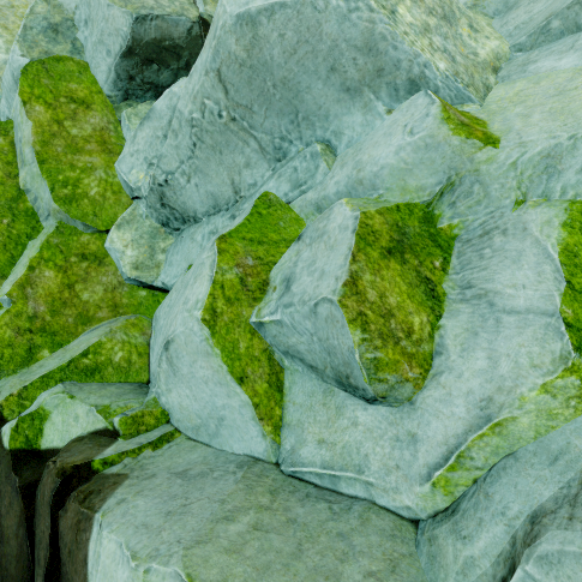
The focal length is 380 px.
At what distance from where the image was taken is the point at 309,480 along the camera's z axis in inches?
128

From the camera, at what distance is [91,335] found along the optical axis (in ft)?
18.8

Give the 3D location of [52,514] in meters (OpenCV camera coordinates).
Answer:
(-2.12, 1.95, 3.47)

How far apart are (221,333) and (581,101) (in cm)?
346

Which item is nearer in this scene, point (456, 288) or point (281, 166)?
point (456, 288)

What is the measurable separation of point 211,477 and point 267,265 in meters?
1.92

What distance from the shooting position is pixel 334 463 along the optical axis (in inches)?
121

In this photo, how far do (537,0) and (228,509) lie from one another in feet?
26.0

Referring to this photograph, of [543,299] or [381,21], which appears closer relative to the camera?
[543,299]

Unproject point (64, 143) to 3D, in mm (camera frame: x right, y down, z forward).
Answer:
(-3849, -2515, 6131)

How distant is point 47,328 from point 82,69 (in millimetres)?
4772

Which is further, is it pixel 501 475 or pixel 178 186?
pixel 178 186

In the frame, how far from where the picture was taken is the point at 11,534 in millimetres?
3996

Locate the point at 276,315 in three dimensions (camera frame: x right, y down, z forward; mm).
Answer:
(-136, 193, 3396)

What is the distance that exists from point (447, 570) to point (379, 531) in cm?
50

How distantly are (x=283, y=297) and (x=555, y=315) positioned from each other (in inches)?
76.5

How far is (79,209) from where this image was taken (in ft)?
19.9

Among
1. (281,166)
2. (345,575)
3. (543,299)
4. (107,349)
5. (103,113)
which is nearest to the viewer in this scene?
(345,575)

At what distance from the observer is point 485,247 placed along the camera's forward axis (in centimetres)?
316

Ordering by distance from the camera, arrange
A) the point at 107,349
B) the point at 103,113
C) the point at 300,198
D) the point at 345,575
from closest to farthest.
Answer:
the point at 345,575
the point at 300,198
the point at 107,349
the point at 103,113

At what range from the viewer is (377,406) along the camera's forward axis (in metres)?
3.06

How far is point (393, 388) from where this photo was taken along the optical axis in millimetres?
2854

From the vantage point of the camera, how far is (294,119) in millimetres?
4274
